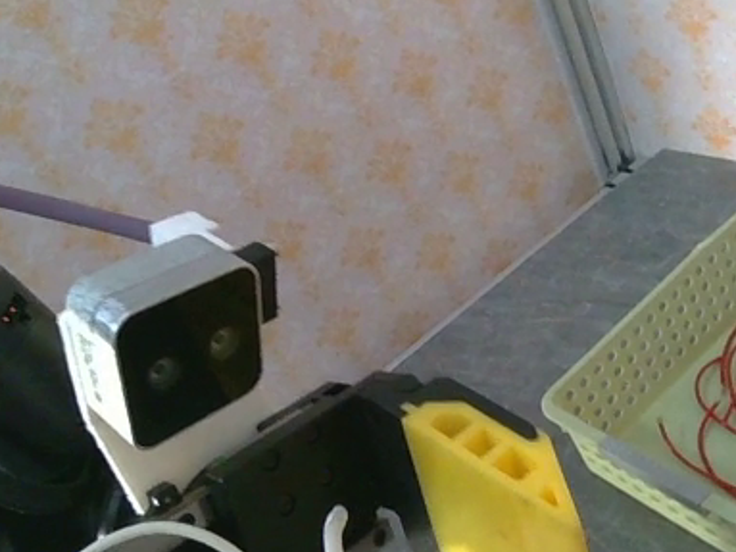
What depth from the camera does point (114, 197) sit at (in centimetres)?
69.1

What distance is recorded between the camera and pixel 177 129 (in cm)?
70.2

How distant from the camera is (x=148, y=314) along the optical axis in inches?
6.92

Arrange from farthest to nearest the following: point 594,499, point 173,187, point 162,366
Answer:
1. point 173,187
2. point 594,499
3. point 162,366

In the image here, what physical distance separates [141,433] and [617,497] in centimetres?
44.0

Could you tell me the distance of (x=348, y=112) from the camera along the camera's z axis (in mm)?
774

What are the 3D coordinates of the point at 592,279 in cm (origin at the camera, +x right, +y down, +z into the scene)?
(22.3, 0.4, 74.7)

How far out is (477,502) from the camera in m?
0.20

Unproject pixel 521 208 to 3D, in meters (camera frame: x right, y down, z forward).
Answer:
(0.184, -0.080, 0.908)

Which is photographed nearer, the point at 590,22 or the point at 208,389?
the point at 208,389

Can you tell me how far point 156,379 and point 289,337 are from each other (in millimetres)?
631

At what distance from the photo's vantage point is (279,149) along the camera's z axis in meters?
0.75

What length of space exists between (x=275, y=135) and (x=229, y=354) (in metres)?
0.57

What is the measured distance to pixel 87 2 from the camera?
0.64m

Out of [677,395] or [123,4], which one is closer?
[677,395]

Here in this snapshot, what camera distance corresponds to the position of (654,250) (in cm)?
73.7

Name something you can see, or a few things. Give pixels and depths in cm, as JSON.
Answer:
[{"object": "green basket", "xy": [648, 327], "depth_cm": 56.4}]

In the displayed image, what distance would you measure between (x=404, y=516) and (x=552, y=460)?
0.05 metres
